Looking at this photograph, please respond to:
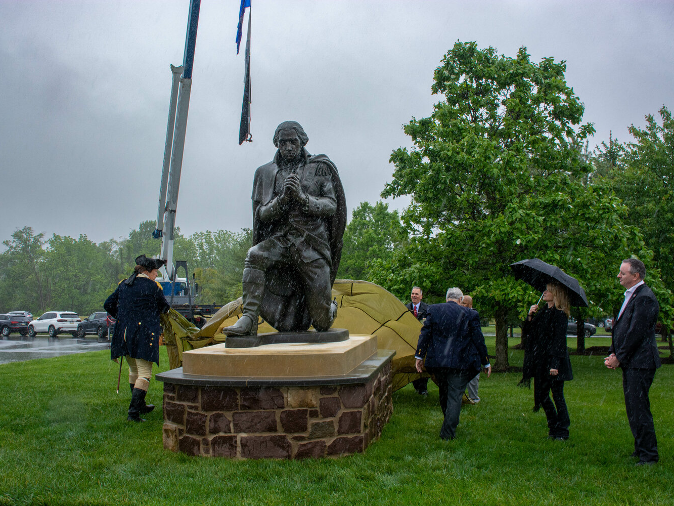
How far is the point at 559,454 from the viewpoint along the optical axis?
473cm

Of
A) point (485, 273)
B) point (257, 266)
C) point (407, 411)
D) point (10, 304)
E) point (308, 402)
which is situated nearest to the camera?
point (308, 402)

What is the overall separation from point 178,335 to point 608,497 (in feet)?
17.3

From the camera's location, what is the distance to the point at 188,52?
12.5 metres

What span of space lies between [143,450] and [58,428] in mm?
1498

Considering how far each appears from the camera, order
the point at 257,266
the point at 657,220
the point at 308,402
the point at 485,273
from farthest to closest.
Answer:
the point at 657,220 → the point at 485,273 → the point at 257,266 → the point at 308,402

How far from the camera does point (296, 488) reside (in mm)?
3607

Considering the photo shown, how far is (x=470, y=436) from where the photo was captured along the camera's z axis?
211 inches

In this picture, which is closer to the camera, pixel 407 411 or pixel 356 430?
pixel 356 430

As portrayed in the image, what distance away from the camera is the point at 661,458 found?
4.66 meters

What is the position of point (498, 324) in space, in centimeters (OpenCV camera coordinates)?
(404, 178, 1354)

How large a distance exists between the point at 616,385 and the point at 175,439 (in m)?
8.81

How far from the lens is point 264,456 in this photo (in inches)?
166

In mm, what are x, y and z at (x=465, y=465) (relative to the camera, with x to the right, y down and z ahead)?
(1020, 1691, 4286)

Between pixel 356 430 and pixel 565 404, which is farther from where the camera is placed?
pixel 565 404

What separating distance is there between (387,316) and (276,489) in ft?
14.6

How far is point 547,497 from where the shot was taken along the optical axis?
11.8ft

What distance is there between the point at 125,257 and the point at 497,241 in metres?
71.5

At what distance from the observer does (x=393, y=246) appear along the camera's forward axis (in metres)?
36.1

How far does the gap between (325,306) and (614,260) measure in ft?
32.4

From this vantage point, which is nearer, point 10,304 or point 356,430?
point 356,430

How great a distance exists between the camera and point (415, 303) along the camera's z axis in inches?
337

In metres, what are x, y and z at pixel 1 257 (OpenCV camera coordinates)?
(-47.11, 0.68, 73.81)
